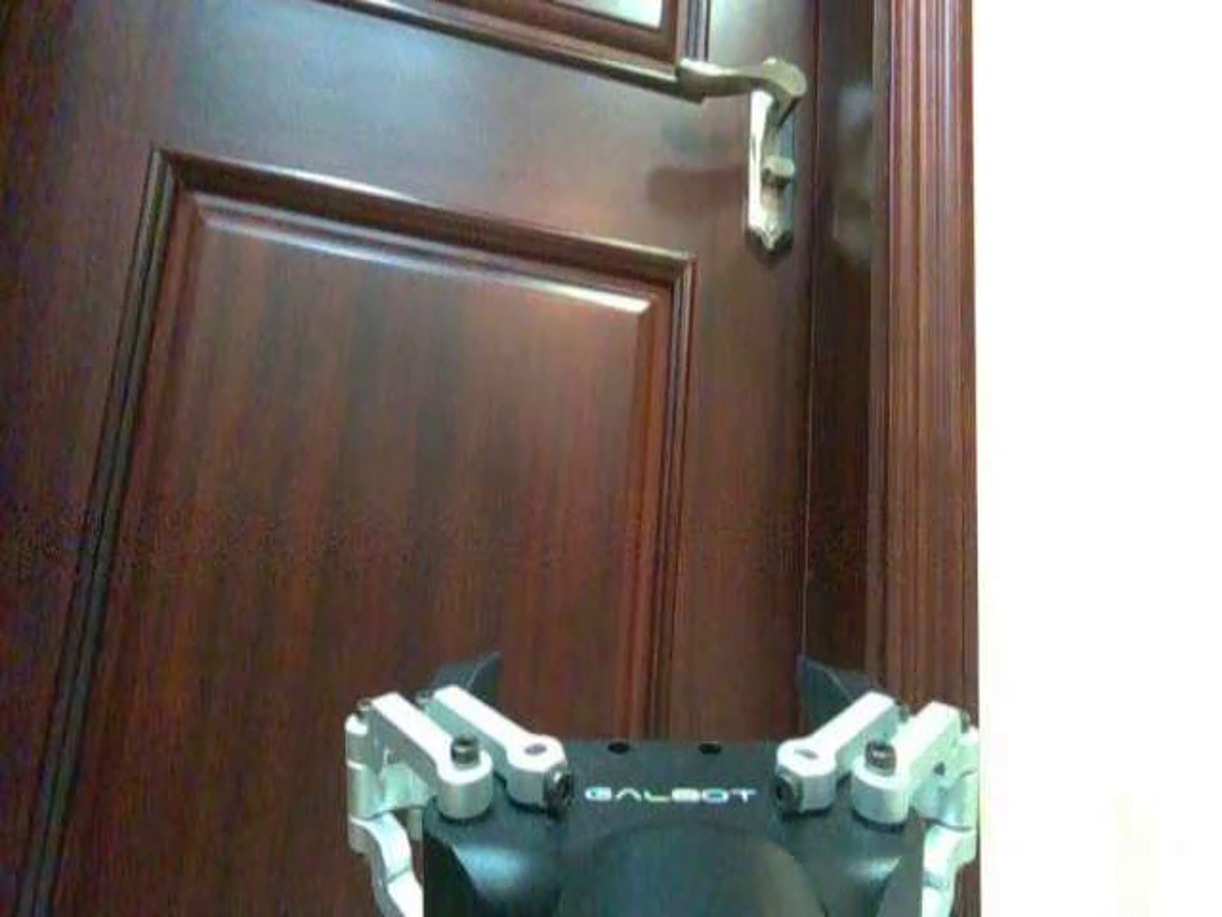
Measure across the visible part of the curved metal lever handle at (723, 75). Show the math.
True span ≈ 11.2 cm
Edge pixels: (677, 62), (800, 97)
Apparent span = sqrt((800 - 677)^2 + (97 - 62)^2) = 128 px
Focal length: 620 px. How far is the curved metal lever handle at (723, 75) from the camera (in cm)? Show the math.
Distance from the camera = focal length * true span / apparent span = 620 * 11.2 / 128 = 54.2 cm
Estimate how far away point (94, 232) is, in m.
0.467
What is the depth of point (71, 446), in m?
0.445
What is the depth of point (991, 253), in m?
0.508
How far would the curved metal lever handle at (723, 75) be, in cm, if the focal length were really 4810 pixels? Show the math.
Distance from the camera = focal length * true span / apparent span = 4810 * 11.2 / 128 = 420.9 cm
